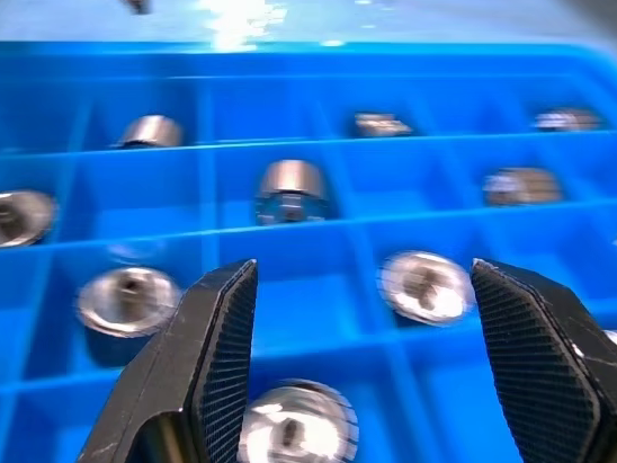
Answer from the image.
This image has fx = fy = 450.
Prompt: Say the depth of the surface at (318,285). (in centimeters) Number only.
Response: 17.6

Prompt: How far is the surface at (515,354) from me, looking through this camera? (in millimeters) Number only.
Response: 83

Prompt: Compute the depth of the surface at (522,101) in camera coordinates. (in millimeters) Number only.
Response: 229

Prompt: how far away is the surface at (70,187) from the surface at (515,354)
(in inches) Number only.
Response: 6.3

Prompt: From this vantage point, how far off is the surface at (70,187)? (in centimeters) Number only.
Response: 16.8

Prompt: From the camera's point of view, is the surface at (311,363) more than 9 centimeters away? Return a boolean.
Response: true

